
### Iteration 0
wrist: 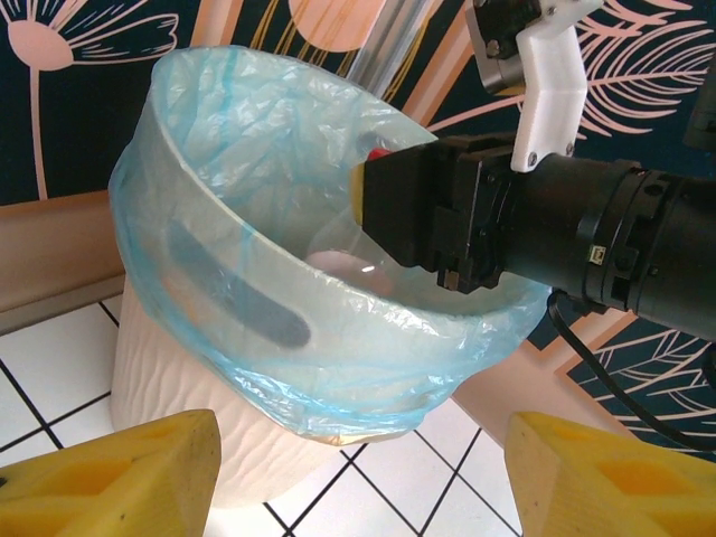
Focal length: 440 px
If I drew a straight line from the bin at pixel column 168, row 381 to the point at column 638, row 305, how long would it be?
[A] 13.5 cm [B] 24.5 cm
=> B

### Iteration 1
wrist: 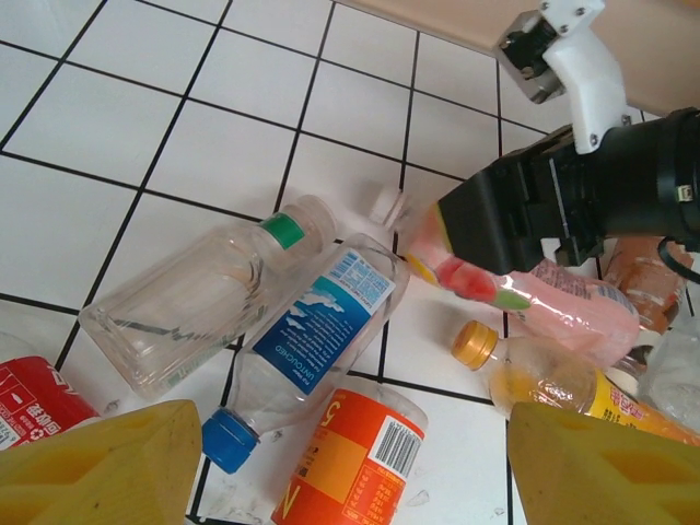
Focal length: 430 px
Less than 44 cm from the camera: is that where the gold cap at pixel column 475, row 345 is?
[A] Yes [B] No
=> A
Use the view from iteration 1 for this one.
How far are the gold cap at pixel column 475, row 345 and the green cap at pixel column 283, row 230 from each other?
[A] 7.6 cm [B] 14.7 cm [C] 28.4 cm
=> B
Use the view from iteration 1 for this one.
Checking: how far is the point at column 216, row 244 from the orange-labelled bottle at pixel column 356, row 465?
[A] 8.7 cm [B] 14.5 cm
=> B

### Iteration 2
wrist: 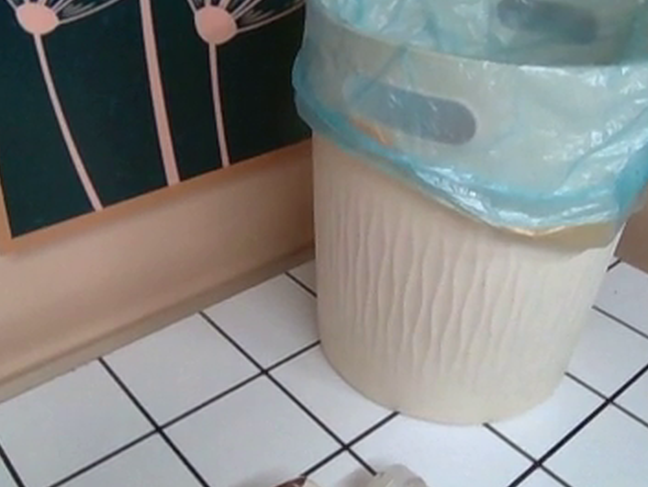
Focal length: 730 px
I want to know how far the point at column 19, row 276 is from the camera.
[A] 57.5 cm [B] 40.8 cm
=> A
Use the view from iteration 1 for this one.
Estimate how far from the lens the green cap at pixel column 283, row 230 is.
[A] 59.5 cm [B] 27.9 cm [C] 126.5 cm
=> B
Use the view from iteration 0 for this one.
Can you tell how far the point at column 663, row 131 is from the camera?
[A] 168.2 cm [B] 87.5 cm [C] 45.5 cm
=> C
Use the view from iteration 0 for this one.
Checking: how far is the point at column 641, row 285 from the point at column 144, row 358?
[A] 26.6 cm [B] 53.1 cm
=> A
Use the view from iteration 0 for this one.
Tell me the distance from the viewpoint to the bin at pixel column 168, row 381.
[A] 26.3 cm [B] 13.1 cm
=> A
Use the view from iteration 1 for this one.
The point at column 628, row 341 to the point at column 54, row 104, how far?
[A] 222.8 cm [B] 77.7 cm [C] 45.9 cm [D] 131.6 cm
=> C
